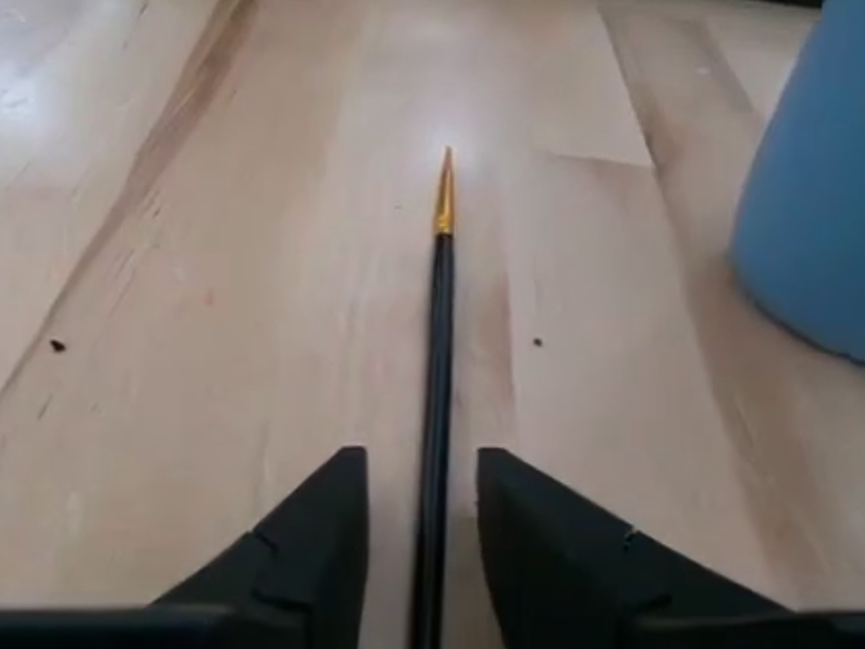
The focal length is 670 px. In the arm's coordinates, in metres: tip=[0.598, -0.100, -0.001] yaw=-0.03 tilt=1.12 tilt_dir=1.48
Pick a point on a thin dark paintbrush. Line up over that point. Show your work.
Thin dark paintbrush: pixel (428, 580)
Going straight down, the gripper lands at: (417, 506)
Gap right in the picture: about 0.001 m
Gap up in the picture: about -0.014 m
Picture right, in the arm's axes = (cos(yaw), sin(yaw)) = (cos(-0.03), sin(-0.03)) = (1.000, -0.030)
Picture up, in the arm's axes = (-sin(yaw), cos(yaw)) = (0.030, 1.000)
Move = gap right * picture right + gap up * picture up = 0.001 * (1.000, -0.030) + (-0.014) * (0.030, 1.000) = (0.001, -0.014) m
Goal = tip + move = (0.598, -0.100) + (0.001, -0.014) = (0.599, -0.114) m
Length of the move = sqrt(0.001^2 + (-0.014)^2) = 0.014 m
Already lined up (within 0.02 m)? 0.014 < 0.02, so yes
